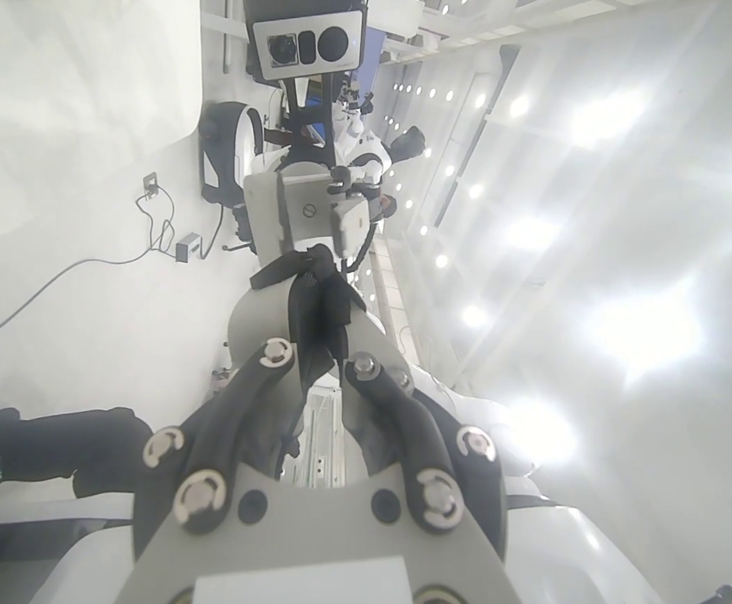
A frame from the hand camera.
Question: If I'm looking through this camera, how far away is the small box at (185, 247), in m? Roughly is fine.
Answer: 1.83 m.

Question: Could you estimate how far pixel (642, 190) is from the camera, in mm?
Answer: 3993 mm.

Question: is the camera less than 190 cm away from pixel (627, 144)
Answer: No.

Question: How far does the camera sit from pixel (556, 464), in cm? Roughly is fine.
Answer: 453 cm.

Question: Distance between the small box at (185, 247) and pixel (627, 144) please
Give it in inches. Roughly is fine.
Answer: 204 in.

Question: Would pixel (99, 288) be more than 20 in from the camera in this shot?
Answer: Yes.

